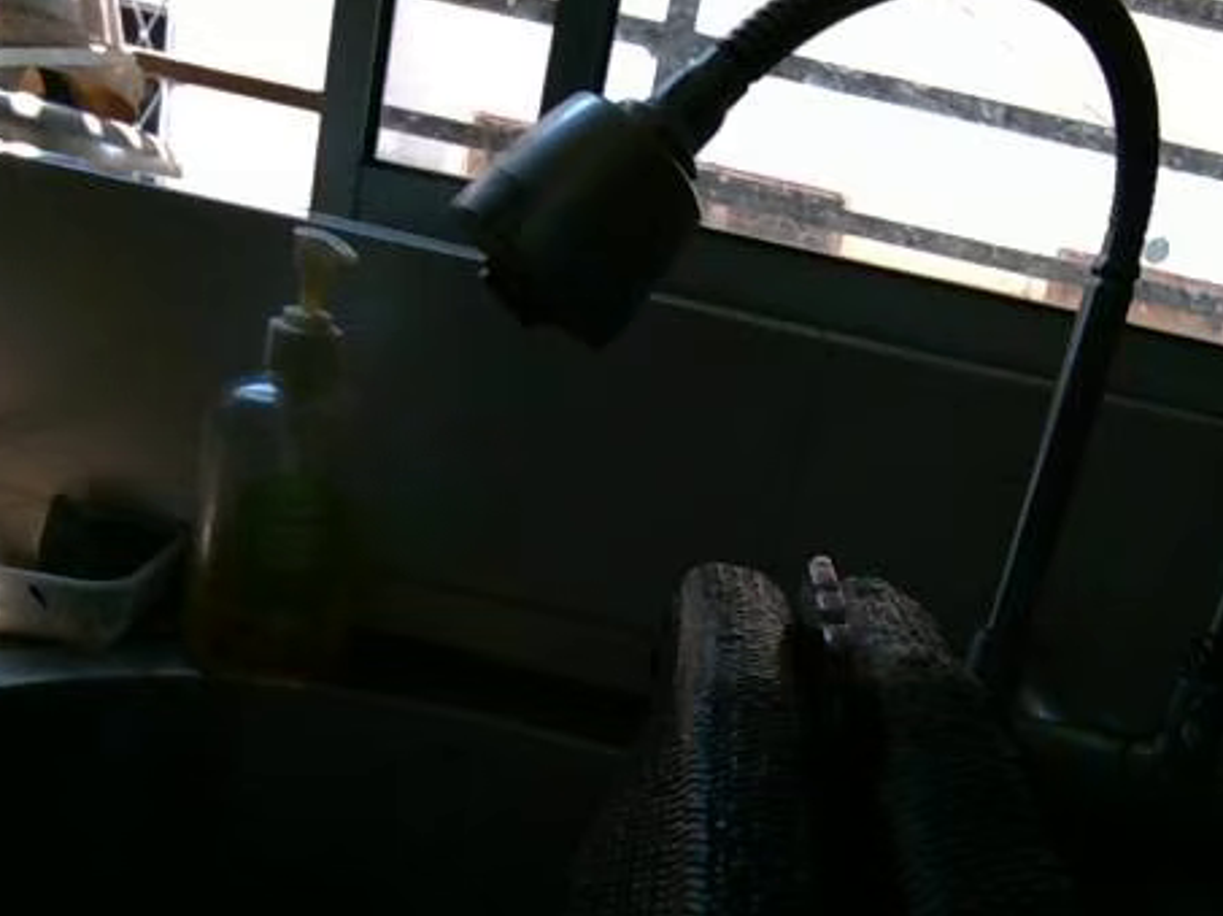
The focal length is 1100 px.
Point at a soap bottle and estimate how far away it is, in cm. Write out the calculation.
Location: (271, 579)
Endpoints: (270, 674), (275, 317)
Size in pixels = sqrt((275 - 270)**2 + (674 - 317)**2) = 357 px
Actual size ~ 15.7 cm
Depth = focal length * actual size / size in pixels = 1100 * 15.7 / 357 = 48.4 cm
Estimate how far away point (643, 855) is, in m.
0.06
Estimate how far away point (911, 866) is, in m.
0.06
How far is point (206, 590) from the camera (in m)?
0.48
